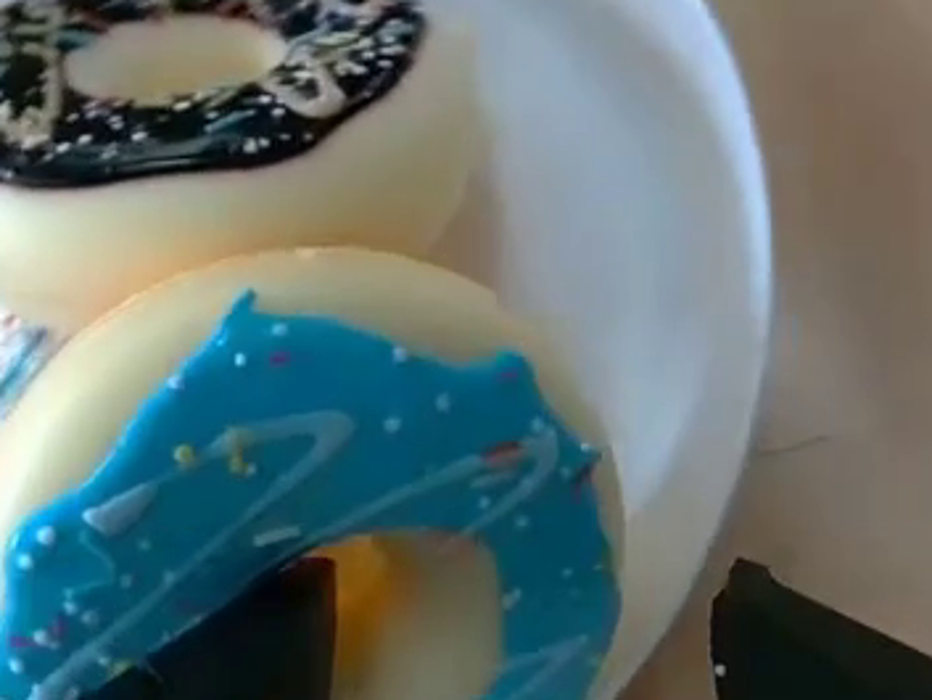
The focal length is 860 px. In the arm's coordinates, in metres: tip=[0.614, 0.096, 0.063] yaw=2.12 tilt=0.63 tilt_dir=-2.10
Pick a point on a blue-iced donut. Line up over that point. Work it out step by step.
Blue-iced donut: at (312, 516)
Going straight down, the gripper lands at: (540, 609)
Offset right in the picture ≈ -0.016 m
Offset up in the picture ≈ 0.009 m
Picture right, in the arm's axes = (cos(yaw), sin(yaw)) = (cos(2.12), sin(2.12)) = (-0.522, 0.853)
Picture up, in the arm's axes = (-sin(yaw), cos(yaw)) = (-0.853, -0.522)
Move = offset right * picture right + offset up * picture up = -0.016 * (-0.522, 0.853) + 0.009 * (-0.853, -0.522) = (0.001, -0.018) m
Target = tip + move = (0.614, 0.096) + (0.001, -0.018) = (0.615, 0.078) m
Length of the move = sqrt(0.001^2 + (-0.018)^2) = 0.018 m
Lined up before the move (within 0.02 m)? 0.018 < 0.02, so yes
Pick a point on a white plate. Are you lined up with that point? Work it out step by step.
White plate: at (719, 268)
Going straight down, the gripper lands at: (540, 609)
Offset right in the picture ≈ 0.025 m
Offset up in the picture ≈ 0.054 m
Picture right, in the arm's axes = (cos(yaw), sin(yaw)) = (cos(2.12), sin(2.12)) = (-0.522, 0.853)
Picture up, in the arm's axes = (-sin(yaw), cos(yaw)) = (-0.853, -0.522)
Move = offset right * picture right + offset up * picture up = 0.025 * (-0.522, 0.853) + 0.054 * (-0.853, -0.522) = (-0.059, -0.007) m
Target = tip + move = (0.614, 0.096) + (-0.059, -0.007) = (0.555, 0.089) m
Length of the move = sqrt((-0.059)^2 + (-0.007)^2) = 0.059 m
Lined up (within 0.02 m)? 0.059 >= 0.02, so no
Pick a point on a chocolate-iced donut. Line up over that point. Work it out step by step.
Chocolate-iced donut: at (180, 109)
Going straight down, the gripper lands at: (540, 609)
Offset right in the picture ≈ -0.033 m
Offset up in the picture ≈ 0.057 m
Picture right, in the arm's axes = (cos(yaw), sin(yaw)) = (cos(2.12), sin(2.12)) = (-0.522, 0.853)
Picture up, in the arm's axes = (-sin(yaw), cos(yaw)) = (-0.853, -0.522)
Move = offset right * picture right + offset up * picture up = -0.033 * (-0.522, 0.853) + 0.057 * (-0.853, -0.522) = (-0.031, -0.058) m
Target = tip + move = (0.614, 0.096) + (-0.031, -0.058) = (0.583, 0.038) m
Length of the move = sqrt((-0.031)^2 + (-0.058)^2) = 0.066 m
Lined up before the move (within 0.02 m)? 0.066 >= 0.02, so no
